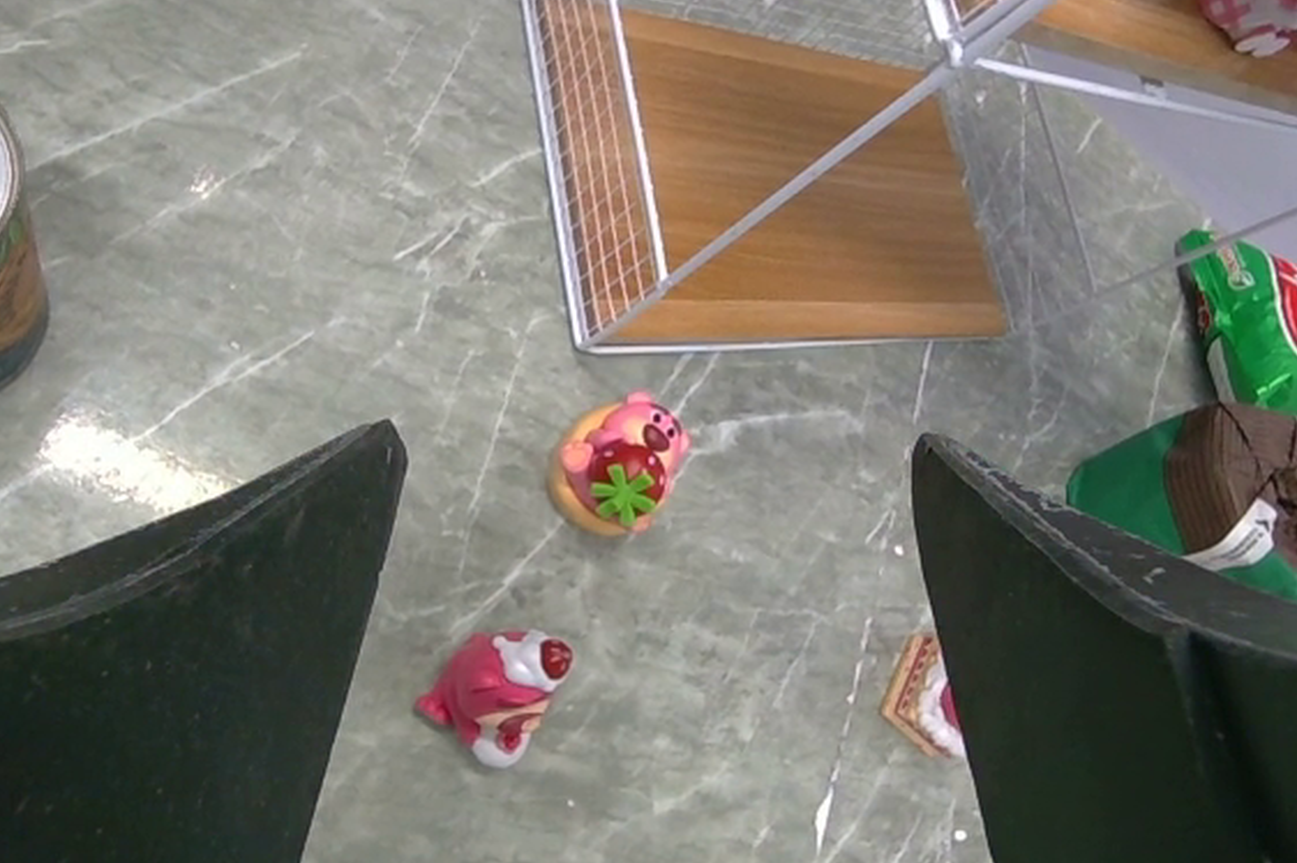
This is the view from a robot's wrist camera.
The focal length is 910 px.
Give your best guess for how wide the small pink toy near (495, 688) is. Reply in plain English.
Answer: The real width of the small pink toy near (495, 688) is roughly 3.8 cm.
Checking: how far is the small pink toy near (495, 688) from my camera right now? Reply in plain English.
Answer: Seen from the camera, the small pink toy near (495, 688) lies at a depth of 30.7 cm.
